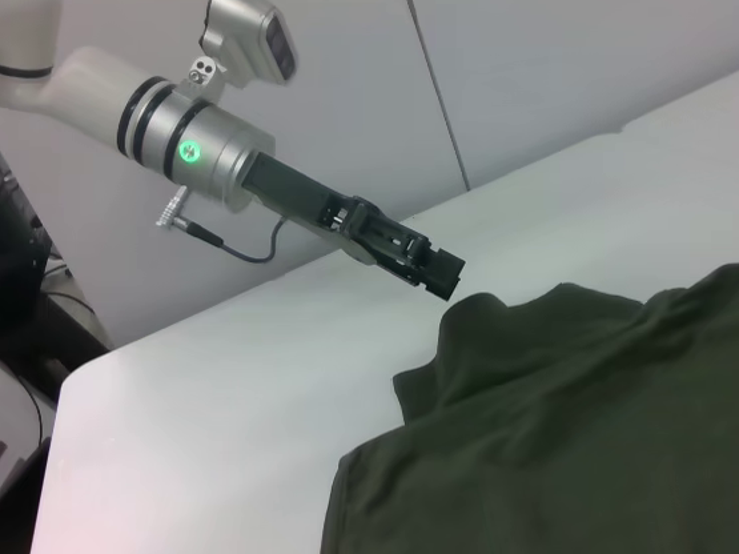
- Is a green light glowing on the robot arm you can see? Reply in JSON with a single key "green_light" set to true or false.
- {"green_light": true}
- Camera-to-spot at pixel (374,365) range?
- About 0.578 m from the camera.
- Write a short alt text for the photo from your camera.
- A robot arm with a black gripper reaches over a white table toward a crumpled dark green cloth.
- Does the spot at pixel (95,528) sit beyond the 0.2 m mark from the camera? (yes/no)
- yes
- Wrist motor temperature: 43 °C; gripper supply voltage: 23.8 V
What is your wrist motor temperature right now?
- 43 °C
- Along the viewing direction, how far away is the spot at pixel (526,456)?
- That's 0.431 m.
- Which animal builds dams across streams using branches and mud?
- The beaver
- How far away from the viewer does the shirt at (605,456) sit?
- Looks like 0.410 m.
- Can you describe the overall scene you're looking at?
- A pale robot arm with dark bands comes in from the upper left, with its black gripper angled down over a white tabletop. A rumpled dark fabric fills the lower right. Behind the table is a light grey wall with a thin dark seam, and some dark equipment and cables sit at the left edge.
